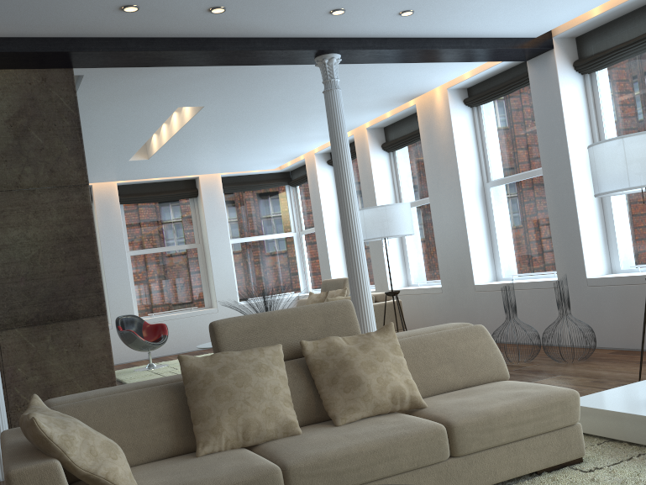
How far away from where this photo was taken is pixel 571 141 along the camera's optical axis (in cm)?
718

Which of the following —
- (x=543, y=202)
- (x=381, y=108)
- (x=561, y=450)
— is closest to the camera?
(x=561, y=450)

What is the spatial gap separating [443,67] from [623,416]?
4802 millimetres

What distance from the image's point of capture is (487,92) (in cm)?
847

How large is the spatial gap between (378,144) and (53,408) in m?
8.03

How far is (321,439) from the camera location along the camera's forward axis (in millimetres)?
3215

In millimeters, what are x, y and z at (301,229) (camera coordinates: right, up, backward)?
(-413, 252, -14078)

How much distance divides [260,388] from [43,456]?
1.01 meters

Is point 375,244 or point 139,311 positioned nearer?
point 375,244

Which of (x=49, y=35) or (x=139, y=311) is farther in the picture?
(x=139, y=311)

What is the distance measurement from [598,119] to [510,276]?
212cm

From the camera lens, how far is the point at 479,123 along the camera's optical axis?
8.90 m

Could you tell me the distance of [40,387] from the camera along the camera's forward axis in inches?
214

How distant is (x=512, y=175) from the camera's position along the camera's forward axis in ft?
27.9

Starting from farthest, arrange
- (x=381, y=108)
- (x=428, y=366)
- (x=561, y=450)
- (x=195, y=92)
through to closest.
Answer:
(x=381, y=108)
(x=195, y=92)
(x=428, y=366)
(x=561, y=450)

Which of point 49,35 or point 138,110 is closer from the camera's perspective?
point 49,35

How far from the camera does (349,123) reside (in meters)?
10.1

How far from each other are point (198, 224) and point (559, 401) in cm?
1042

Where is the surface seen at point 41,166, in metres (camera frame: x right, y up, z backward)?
(-2.10, 0.56, -5.57)

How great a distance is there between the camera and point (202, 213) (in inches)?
517

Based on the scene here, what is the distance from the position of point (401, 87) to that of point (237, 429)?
19.2 ft

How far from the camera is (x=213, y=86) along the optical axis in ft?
23.7

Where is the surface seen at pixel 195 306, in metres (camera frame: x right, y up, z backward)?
(-2.27, -1.13, -13.18)
